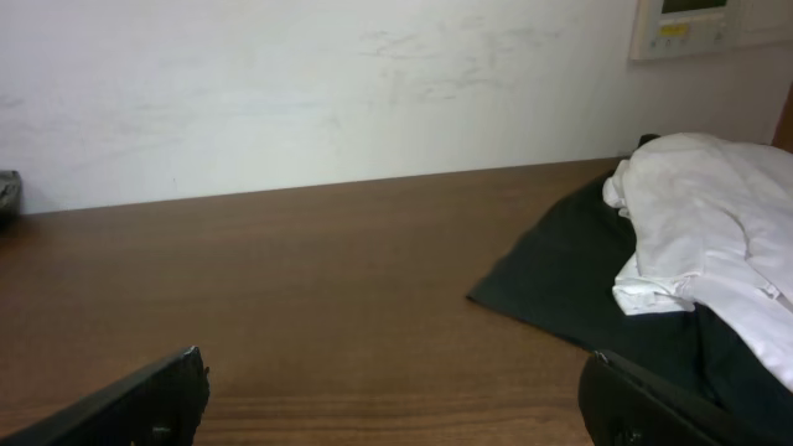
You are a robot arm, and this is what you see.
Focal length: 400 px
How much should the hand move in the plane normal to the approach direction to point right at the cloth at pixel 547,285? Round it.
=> The gripper should go 14 cm right and 14 cm down.
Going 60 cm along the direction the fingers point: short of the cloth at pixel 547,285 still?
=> No
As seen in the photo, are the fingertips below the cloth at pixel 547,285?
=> Yes.
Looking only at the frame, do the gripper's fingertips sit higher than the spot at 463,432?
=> Yes.
